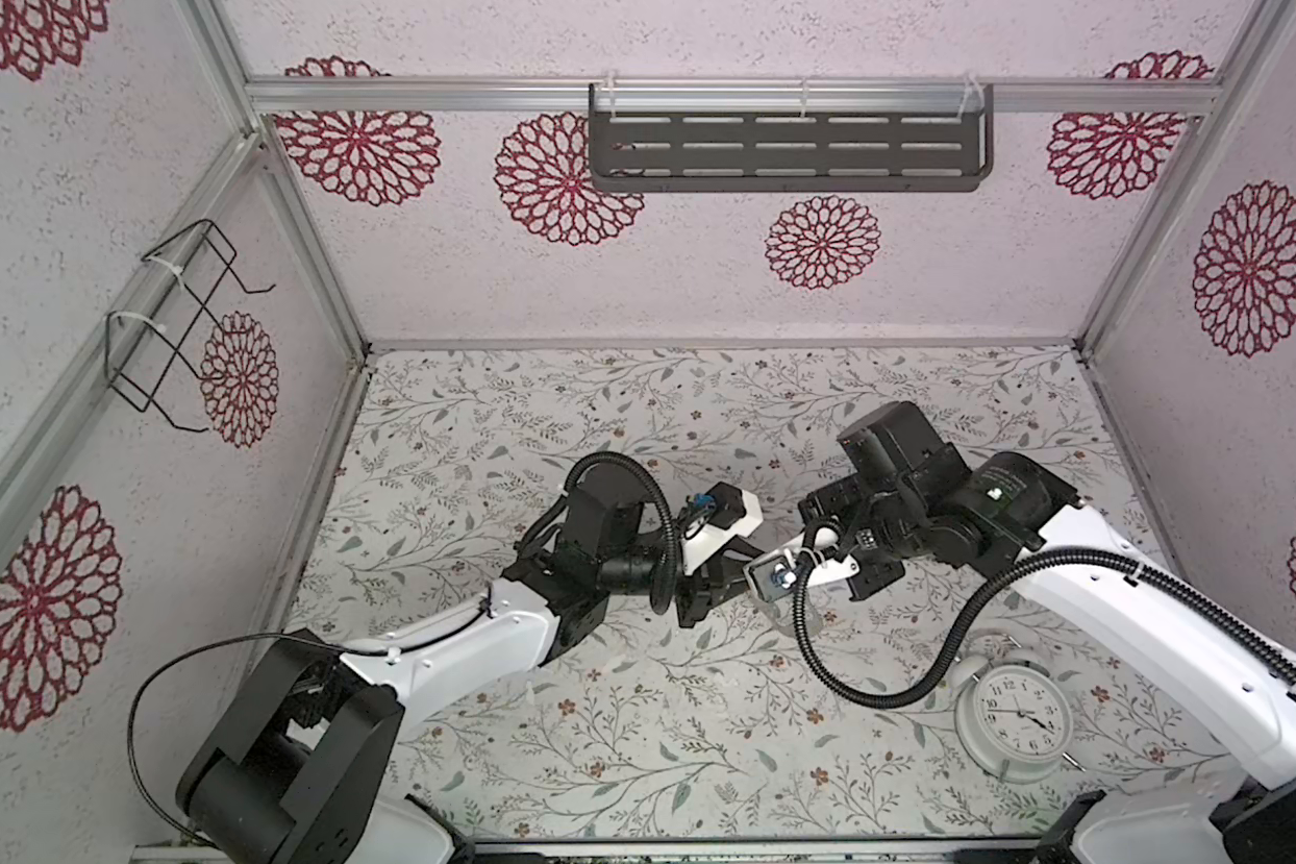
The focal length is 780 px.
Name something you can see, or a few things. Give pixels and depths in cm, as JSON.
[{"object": "white round alarm clock", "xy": [1014, 721], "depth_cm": 82.6}]
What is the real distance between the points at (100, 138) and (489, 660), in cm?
63.4
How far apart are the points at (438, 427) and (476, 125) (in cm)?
42.5
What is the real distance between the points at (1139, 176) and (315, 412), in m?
1.232
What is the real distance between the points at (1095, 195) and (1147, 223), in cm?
8.6
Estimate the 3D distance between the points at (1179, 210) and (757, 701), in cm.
86.4
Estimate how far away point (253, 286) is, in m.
0.889
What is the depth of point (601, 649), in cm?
92.2
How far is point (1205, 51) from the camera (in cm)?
93.2
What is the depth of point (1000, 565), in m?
0.520
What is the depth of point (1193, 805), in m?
0.531
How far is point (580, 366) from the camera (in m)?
1.215
